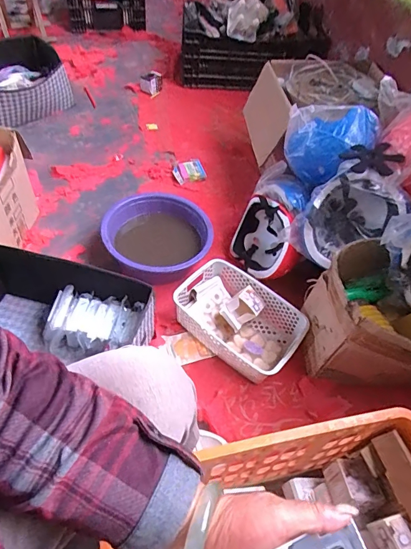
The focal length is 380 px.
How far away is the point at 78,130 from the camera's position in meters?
1.522

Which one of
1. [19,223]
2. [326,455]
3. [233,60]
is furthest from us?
[233,60]

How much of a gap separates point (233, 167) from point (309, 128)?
56.0 centimetres

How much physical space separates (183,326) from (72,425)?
2.208 feet

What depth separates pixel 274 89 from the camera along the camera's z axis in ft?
3.997

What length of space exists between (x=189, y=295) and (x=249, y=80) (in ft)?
3.938

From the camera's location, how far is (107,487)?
28.3 cm

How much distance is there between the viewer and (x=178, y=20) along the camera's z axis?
232.8 centimetres

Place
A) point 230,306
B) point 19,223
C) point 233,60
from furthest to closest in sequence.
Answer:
point 233,60, point 19,223, point 230,306

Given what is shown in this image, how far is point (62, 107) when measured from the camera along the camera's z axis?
160.5 centimetres

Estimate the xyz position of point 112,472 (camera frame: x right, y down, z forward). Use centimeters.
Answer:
(-7.0, 14.9, 28.8)

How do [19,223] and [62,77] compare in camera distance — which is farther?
[62,77]

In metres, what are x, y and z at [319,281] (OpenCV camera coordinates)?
(0.257, 0.017, 0.875)

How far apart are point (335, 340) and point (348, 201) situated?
37.1cm

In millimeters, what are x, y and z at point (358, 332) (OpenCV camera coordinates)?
(288, 109, 732)

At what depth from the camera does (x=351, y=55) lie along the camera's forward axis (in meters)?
1.433

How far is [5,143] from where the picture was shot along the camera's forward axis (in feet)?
3.284

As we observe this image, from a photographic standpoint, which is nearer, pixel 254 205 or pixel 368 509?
pixel 368 509

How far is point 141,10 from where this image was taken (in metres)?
2.018

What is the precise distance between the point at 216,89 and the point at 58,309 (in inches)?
49.97

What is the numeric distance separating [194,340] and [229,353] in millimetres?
110

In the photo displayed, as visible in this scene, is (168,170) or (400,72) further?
(168,170)

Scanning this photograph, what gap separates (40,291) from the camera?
3.344ft
